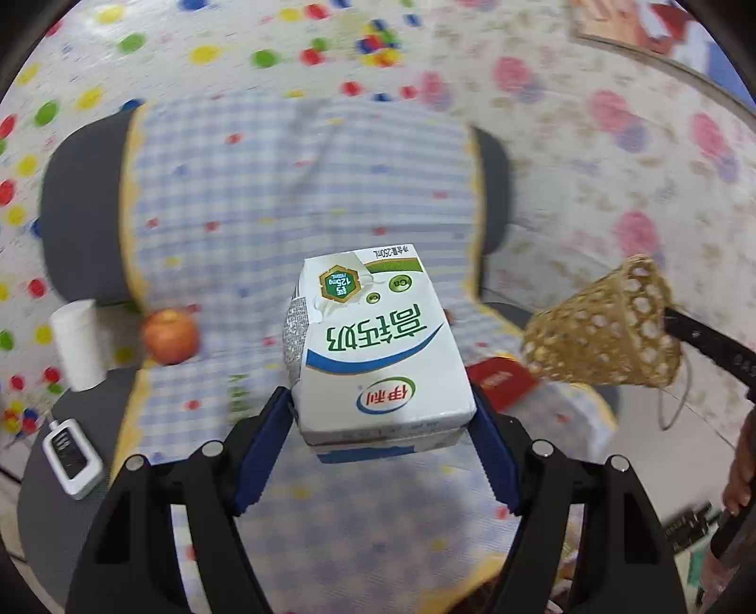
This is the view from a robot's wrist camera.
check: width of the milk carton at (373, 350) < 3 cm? No
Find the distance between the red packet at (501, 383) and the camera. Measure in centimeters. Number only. 32.2
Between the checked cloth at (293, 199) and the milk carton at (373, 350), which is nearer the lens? milk carton
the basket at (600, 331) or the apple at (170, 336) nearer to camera basket
